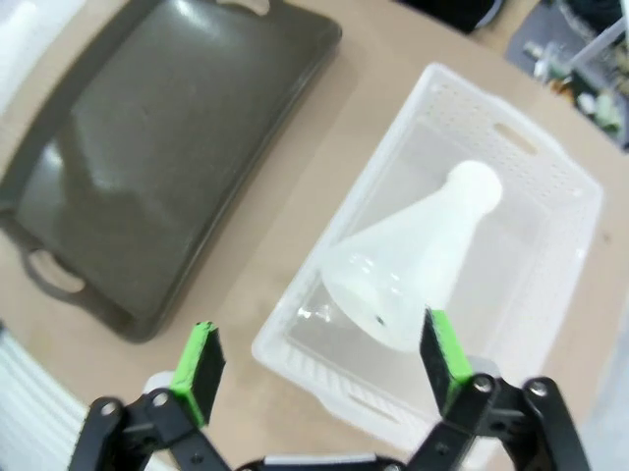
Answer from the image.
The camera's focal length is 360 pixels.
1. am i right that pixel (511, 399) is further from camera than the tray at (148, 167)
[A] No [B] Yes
A
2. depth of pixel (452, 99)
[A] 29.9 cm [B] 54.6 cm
A
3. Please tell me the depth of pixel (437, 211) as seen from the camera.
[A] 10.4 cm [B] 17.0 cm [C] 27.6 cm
C
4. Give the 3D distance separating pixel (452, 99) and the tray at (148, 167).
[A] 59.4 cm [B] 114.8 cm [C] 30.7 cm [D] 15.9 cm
C
